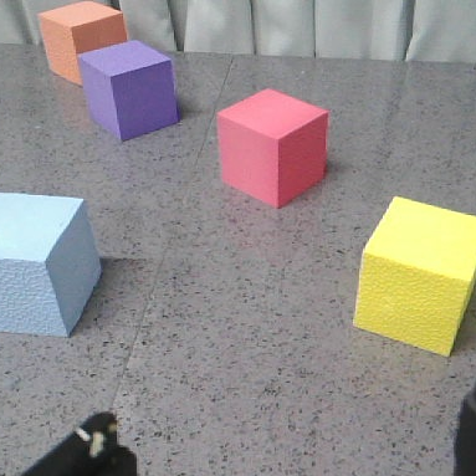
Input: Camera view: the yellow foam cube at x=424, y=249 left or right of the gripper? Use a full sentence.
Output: Measured against the claw, the yellow foam cube at x=424, y=249 lies right.
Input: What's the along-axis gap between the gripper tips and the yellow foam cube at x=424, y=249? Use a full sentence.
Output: The approach depth from the fingertips to the yellow foam cube at x=424, y=249 is about 22.8 centimeters.
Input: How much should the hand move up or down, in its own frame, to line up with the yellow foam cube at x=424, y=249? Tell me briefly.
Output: Move the gripper 3.1 centimeters down.
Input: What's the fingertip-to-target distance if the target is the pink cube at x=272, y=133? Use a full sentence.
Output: The gap between the jaw tips and the pink cube at x=272, y=133 is about 35.2 centimeters.
